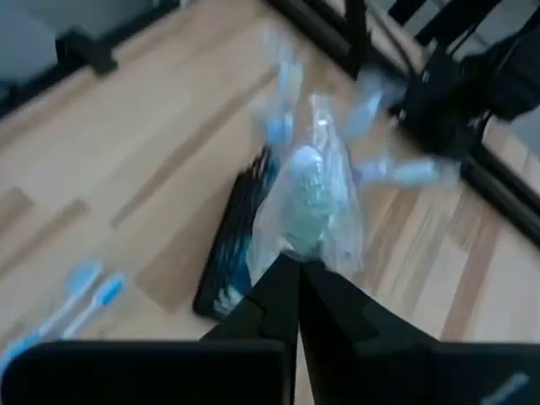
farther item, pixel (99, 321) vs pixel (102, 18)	Pixel (102, 18)
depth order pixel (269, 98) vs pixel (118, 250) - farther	Pixel (269, 98)
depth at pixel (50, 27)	14.6 inches
